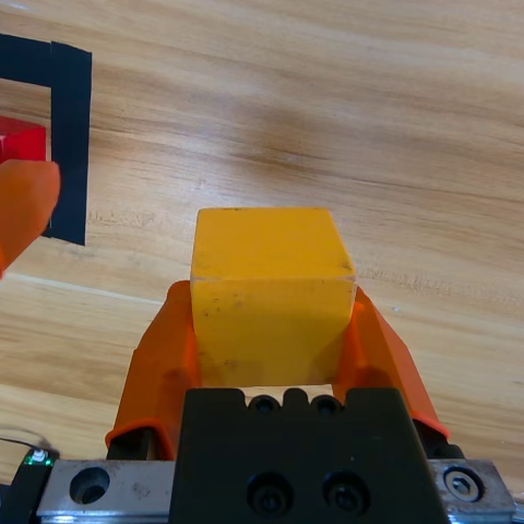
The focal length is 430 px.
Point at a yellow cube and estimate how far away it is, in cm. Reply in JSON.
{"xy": [272, 268], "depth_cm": 11.4}
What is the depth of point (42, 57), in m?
0.20
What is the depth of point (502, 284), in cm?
24.4
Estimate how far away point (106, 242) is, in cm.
24.6
